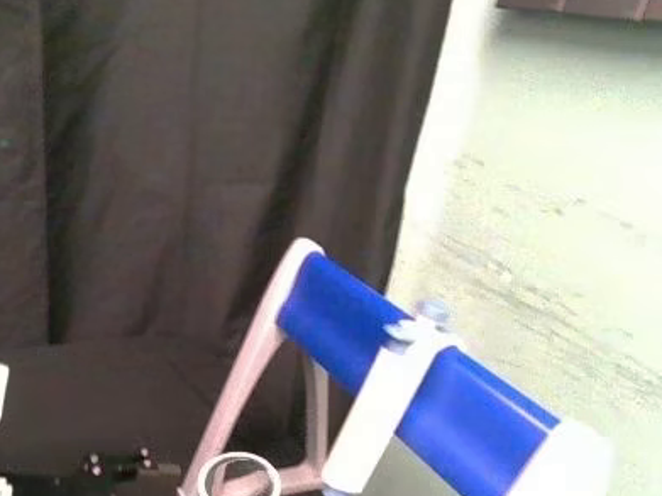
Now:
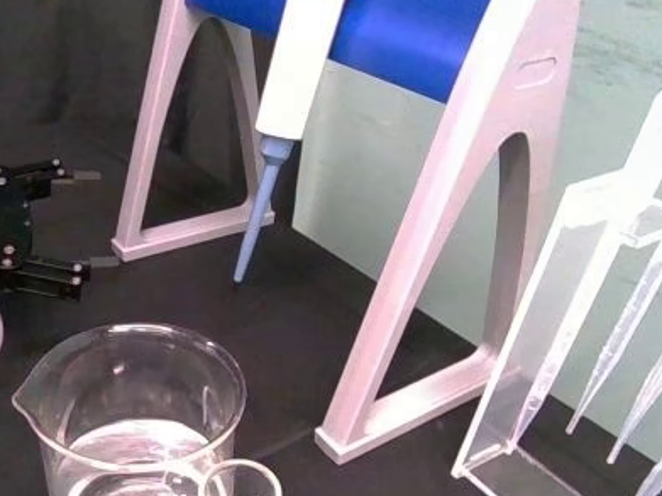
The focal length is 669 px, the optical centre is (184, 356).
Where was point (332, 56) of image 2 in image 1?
[398, 434]
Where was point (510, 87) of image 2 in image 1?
out of view
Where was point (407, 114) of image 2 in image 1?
hidden
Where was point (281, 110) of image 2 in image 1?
[346, 471]
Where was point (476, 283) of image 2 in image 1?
out of view
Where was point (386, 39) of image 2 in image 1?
[443, 442]
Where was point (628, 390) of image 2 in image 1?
out of view
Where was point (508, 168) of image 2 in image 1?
out of view
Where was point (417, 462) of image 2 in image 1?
out of view
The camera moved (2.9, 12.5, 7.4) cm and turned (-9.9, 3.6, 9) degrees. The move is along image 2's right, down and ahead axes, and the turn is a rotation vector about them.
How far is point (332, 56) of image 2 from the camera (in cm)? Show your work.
In image 1: (398, 434)
Lens distortion: small
With the camera's turn undone = (398, 434) rotated by (9.9, -3.6, -9) degrees = (353, 288)
Shift in y = 288 - 56 = 232 px
Pixels from centre = 288 - 356 = -68 px
Depth = (focal length * move down - pixels from centre * move ahead) / shift = (669 * 12.5 - (-68) * 7.4) / 232 = (8362.5 - (-503.2)) / 232 = 8865.7 / 232 = 38.2 cm
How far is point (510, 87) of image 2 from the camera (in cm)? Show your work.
In image 1: out of view, so can't triangulate
Depth ~ 30.1 cm
